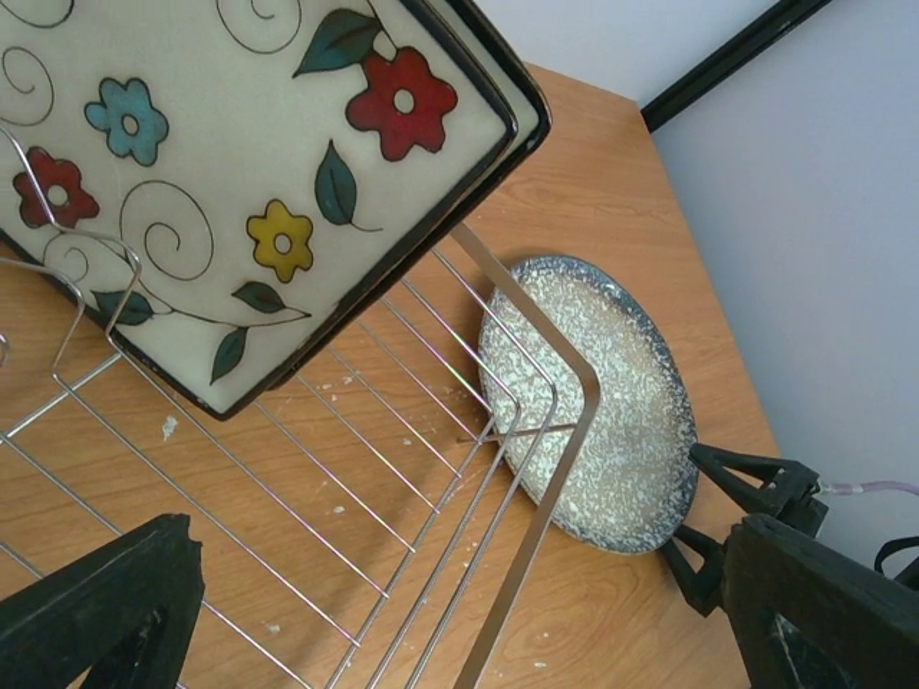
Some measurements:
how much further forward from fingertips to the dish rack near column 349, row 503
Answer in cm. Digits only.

20.5

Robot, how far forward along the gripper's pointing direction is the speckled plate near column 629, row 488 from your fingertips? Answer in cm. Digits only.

32.9

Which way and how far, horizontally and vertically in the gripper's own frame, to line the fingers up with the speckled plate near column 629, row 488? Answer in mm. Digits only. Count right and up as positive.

(150, -252)

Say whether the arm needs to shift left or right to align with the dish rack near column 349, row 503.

left

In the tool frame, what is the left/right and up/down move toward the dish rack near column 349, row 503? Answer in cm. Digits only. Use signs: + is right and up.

(-7.0, -16.4)

